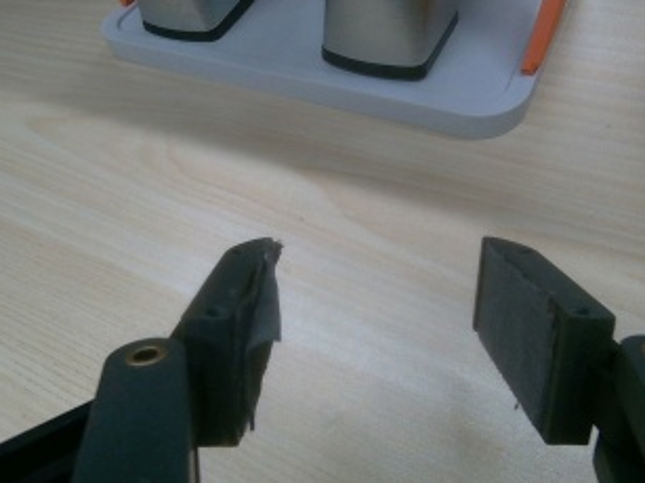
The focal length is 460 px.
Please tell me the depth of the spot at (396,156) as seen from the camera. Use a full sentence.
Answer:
The camera is separated from the spot at (396,156) by 7.4 in.
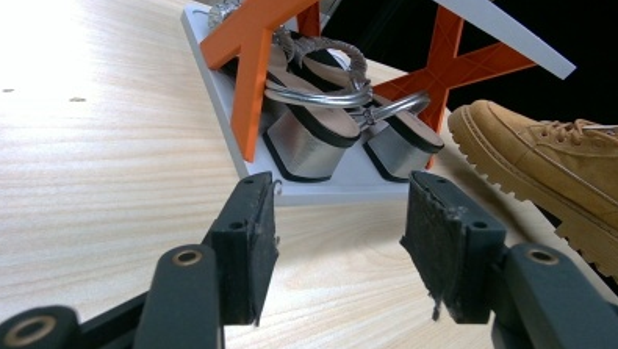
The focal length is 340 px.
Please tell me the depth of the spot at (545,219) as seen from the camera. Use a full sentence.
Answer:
The camera is separated from the spot at (545,219) by 21.2 in.
